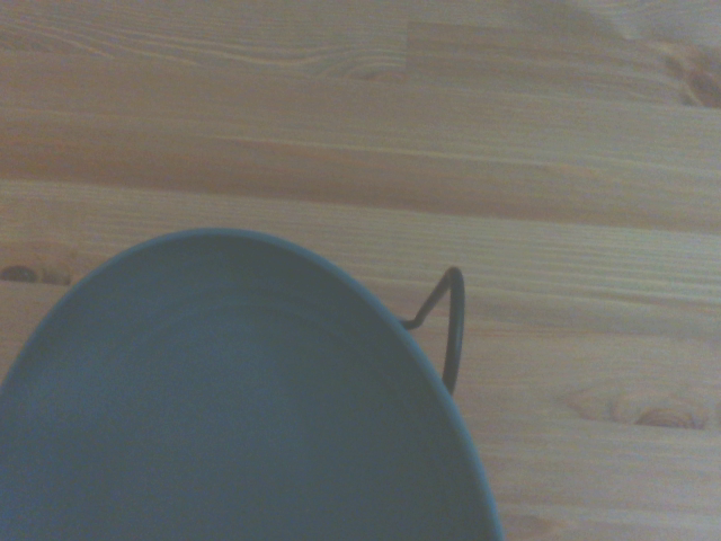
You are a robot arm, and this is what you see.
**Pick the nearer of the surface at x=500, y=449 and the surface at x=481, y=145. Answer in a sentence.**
Measured from the camera, the closer of the surface at x=500, y=449 and the surface at x=481, y=145 is the surface at x=500, y=449.

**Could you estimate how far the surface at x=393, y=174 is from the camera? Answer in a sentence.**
The surface at x=393, y=174 sits 37.9cm from the camera.

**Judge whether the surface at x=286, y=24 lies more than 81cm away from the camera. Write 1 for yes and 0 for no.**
0

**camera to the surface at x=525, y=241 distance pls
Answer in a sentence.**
From the viewpoint of this photo, the surface at x=525, y=241 is 36.8cm away.

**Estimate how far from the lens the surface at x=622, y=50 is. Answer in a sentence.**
The surface at x=622, y=50 has a depth from the camera of 41.1cm.

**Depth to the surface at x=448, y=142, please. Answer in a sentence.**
From where the picture was taken, the surface at x=448, y=142 is about 38.7cm away.

